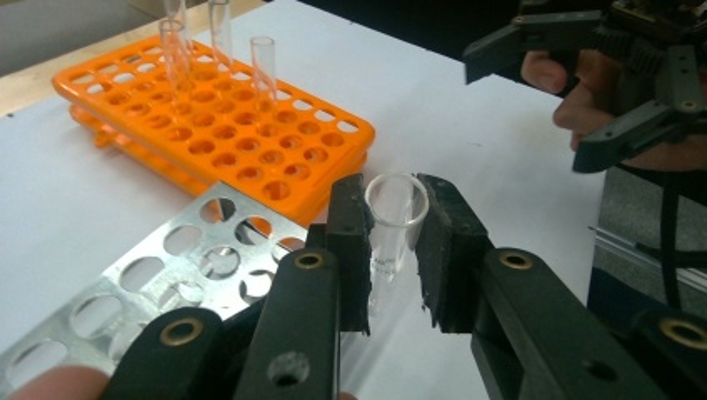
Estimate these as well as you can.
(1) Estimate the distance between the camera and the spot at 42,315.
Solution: 215 mm
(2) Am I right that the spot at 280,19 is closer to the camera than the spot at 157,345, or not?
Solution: no
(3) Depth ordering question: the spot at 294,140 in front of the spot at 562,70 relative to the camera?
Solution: no
